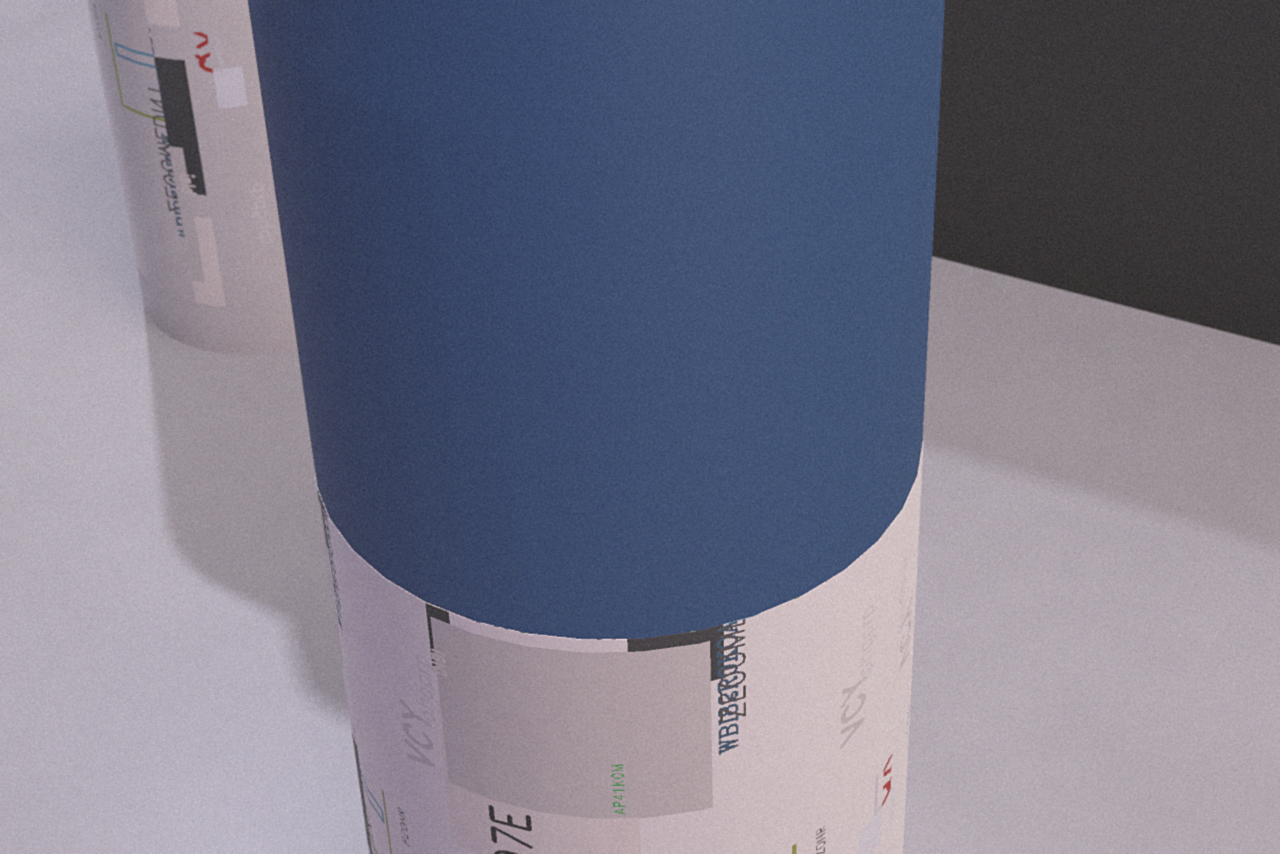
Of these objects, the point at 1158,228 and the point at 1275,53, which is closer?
the point at 1275,53

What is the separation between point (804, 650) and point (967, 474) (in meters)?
0.261

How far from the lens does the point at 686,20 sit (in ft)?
0.932

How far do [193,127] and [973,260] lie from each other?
205mm

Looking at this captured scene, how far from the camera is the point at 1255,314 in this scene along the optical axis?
633 mm

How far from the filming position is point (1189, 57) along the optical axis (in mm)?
600

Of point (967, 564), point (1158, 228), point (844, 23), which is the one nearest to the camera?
point (844, 23)

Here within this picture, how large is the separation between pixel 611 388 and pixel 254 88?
0.313 metres

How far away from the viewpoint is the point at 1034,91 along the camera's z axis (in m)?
0.626

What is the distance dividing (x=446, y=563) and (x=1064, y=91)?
1.089 feet

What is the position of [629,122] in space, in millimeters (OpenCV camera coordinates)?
(-1, -34, 285)

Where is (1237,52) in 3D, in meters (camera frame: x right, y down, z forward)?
(0.140, -0.088, 0.593)

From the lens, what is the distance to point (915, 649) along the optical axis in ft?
1.815

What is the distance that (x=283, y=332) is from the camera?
25.29 inches

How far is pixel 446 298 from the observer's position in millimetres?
304

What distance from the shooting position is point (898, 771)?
15.37 inches

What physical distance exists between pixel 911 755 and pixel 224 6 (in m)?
0.231

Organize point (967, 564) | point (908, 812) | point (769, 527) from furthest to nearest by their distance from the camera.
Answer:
point (967, 564) → point (908, 812) → point (769, 527)

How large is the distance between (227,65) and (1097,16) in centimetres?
20.6

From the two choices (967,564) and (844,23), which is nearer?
(844,23)

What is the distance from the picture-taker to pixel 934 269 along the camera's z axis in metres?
0.665

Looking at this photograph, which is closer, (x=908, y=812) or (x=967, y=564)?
(x=908, y=812)

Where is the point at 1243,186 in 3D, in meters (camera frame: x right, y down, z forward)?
(0.146, -0.058, 0.613)
